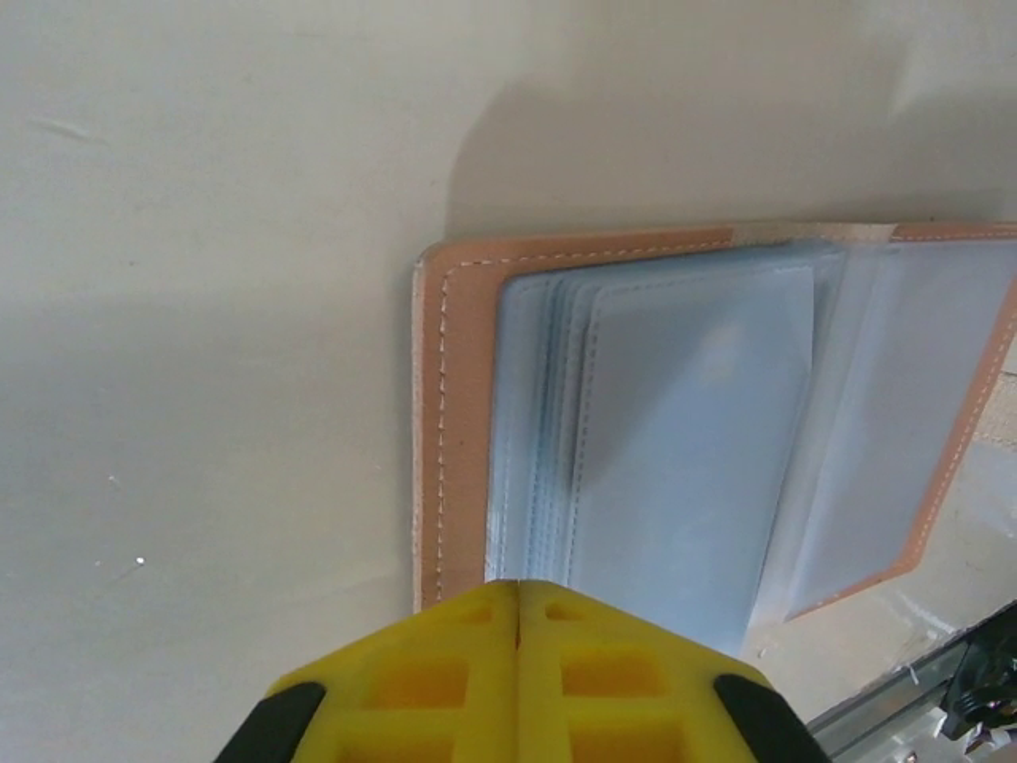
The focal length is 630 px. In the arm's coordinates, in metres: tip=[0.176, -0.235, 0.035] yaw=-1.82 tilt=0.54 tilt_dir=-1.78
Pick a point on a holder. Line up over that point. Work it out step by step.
Holder: pixel (463, 414)
Going straight down, the gripper lands at: (481, 566)
Error right in the image ≈ -0.002 m
Error up in the image ≈ 0.028 m
Image right, in the arm's axes = (cos(yaw), sin(yaw)) = (cos(-1.82), sin(-1.82)) = (-0.247, -0.969)
Image up, in the arm's axes = (-sin(yaw), cos(yaw)) = (0.969, -0.247)
Move = error right * image right + error up * image up = -0.002 * (-0.247, -0.969) + 0.028 * (0.969, -0.247) = (0.028, -0.005) m
Goal = tip + move = (0.176, -0.235) + (0.028, -0.005) = (0.204, -0.240) m
Distance to move = sqrt(0.028^2 + (-0.005)^2) = 0.028 m
Already lined up (within 0.02 m)? 0.028 >= 0.02, so no
